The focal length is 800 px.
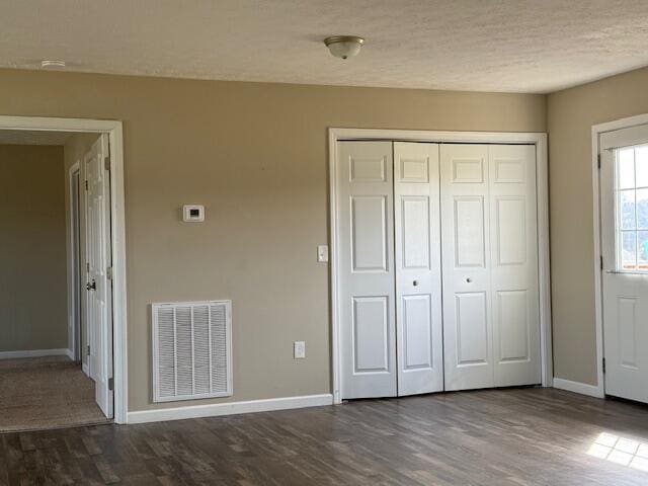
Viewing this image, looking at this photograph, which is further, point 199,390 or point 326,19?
point 199,390

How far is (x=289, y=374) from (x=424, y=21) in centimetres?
278

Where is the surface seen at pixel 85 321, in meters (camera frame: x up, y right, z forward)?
(-0.74, -2.25, 7.56)

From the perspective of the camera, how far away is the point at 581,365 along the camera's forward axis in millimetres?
6262

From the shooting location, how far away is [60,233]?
29.3ft

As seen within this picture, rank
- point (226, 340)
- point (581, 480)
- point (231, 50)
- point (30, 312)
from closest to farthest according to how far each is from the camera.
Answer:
point (581, 480) < point (231, 50) < point (226, 340) < point (30, 312)

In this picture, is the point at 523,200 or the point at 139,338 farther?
the point at 523,200

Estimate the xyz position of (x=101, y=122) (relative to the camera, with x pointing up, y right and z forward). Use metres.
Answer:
(0.81, -1.49, 5.39)

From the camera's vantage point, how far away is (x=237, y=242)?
573 cm

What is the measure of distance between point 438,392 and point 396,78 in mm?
2449

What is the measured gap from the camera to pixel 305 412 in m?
5.70

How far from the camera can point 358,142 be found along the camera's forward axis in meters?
6.08

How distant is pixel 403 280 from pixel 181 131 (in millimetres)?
2017

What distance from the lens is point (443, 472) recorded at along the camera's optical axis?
415 cm

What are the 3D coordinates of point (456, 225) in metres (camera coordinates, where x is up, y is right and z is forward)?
(0.14, 1.05, 6.35)

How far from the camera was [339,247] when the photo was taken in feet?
19.8

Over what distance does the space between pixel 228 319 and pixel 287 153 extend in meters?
1.28

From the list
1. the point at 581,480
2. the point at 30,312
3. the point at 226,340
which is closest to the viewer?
the point at 581,480

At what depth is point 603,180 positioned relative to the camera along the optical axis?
595 cm

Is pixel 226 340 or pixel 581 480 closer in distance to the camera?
pixel 581 480

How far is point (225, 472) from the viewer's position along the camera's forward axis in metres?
4.23

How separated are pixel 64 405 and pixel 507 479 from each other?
3543 millimetres

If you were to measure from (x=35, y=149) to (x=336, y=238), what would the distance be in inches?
175
